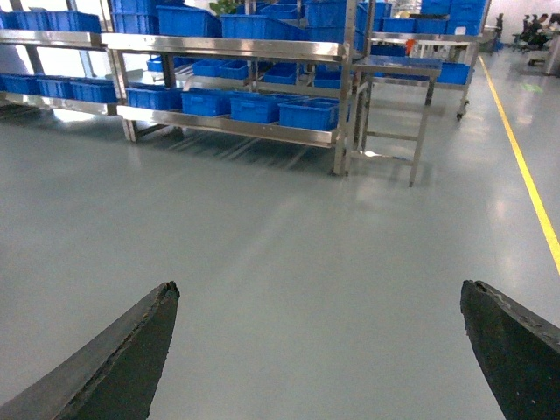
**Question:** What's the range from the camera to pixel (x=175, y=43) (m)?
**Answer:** approx. 2.422 m

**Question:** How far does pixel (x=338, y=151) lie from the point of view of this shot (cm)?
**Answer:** approx. 251.1 cm

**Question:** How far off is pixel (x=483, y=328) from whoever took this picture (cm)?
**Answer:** approx. 9.0 cm

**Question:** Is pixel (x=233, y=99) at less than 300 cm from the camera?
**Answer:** yes

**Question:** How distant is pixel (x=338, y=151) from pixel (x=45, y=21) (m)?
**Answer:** approx. 2.557 m

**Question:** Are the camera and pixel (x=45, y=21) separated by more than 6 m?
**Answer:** no

